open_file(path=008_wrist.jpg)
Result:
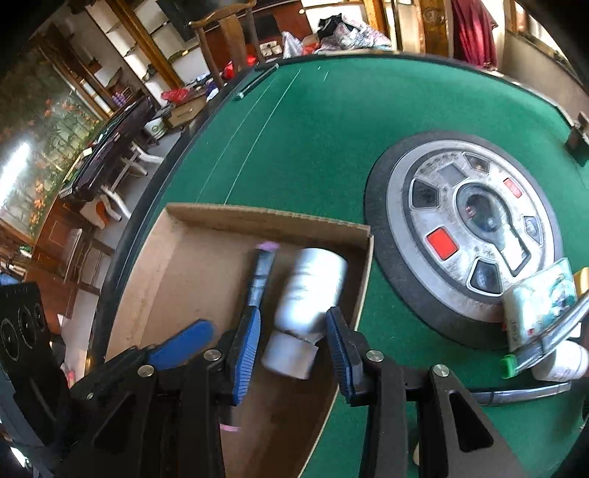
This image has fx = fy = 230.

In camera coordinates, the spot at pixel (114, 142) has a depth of 100.1 cm.
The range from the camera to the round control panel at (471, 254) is 13.7 cm.
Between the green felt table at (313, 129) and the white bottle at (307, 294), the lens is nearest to the white bottle.
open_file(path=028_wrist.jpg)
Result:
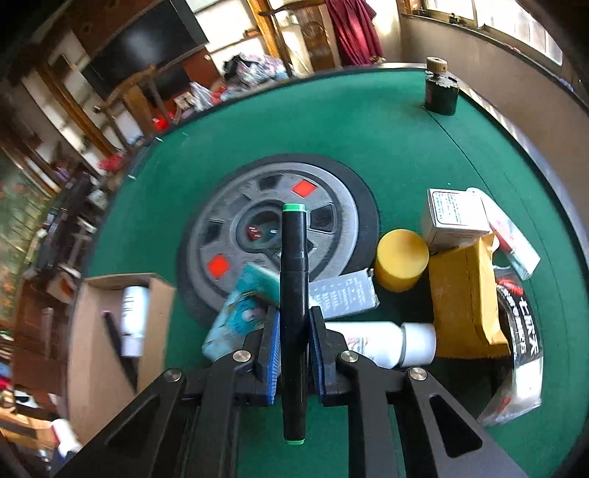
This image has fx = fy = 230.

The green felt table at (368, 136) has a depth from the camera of 26.4 cm.
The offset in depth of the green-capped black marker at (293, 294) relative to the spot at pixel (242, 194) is -15.8 cm.
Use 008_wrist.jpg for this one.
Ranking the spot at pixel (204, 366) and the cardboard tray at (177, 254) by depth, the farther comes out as the cardboard tray at (177, 254).
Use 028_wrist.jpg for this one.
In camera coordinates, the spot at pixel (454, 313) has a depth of 11.3 cm.
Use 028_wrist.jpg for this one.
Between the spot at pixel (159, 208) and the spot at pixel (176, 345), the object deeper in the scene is the spot at pixel (159, 208).
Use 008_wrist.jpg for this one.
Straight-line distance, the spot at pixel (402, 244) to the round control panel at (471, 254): 6.2 cm.
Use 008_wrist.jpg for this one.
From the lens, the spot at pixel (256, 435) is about 12.7 cm away.
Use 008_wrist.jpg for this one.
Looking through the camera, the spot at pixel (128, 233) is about 28.1 cm away.
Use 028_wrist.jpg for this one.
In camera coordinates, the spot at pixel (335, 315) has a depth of 14.5 cm.
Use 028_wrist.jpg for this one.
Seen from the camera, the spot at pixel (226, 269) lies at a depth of 22.6 cm.
